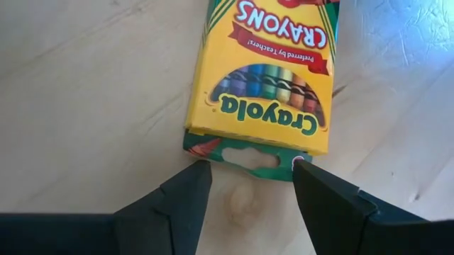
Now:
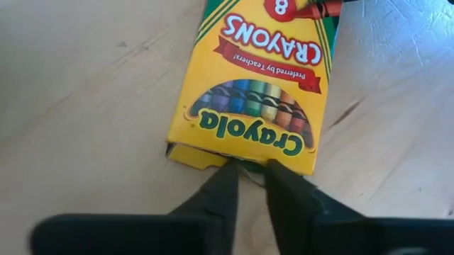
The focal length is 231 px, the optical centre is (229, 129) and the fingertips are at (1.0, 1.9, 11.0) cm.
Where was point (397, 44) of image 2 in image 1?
[385, 35]
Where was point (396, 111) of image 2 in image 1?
[380, 98]
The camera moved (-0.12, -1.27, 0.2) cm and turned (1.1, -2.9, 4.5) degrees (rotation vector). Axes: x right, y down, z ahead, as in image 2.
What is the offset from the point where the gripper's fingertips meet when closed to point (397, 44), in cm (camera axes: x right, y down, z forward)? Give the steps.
Same point in image 1: (385, 35)
Lens distortion: small
With the camera's turn undone = (385, 35) rotated by (-1.1, 2.9, -4.5) degrees = (393, 24)
Disparity in y = 24 - 44 = -20 px
Pixels from centre = 24 - 129 = -105 px
Depth = (focal length * move down - pixels from centre * move ahead) / disparity = (231 * (-1.27) - (-105) * 0.2) / (-20) = (-293.37 - (-21)) / (-20) = -272.37 / (-20) = 13.6 cm
Right of the camera ≈ 10.1 cm
Down from the camera ≈ -5.1 cm
From the fingertips = (right, down, depth) - fingertips = (10.1, -5.1, 13.6) - (1.0, 1.9, 11.0) = (9.1, -7.0, 2.6) cm
Between the fingers? no
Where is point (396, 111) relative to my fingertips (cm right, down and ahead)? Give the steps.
Same point in image 1: (380, 98)
Lens distortion: small
With the camera's turn undone = (380, 98) rotated by (-1.1, 2.9, -4.5) degrees = (394, 89)
Disparity in y = 89 - 111 = -22 px
Pixels from centre = 89 - 129 = -40 px
Depth = (focal length * move down - pixels from centre * move ahead) / disparity = (231 * (-1.27) - (-40) * 0.2) / (-22) = (-293.37 - (-8)) / (-22) = -285.37 / (-22) = 13.0 cm
Right of the camera ≈ 9.6 cm
Down from the camera ≈ -1.0 cm
From the fingertips = (right, down, depth) - fingertips = (9.6, -1.0, 13.0) - (1.0, 1.9, 11.0) = (8.6, -2.9, 2.0) cm
Between the fingers? no
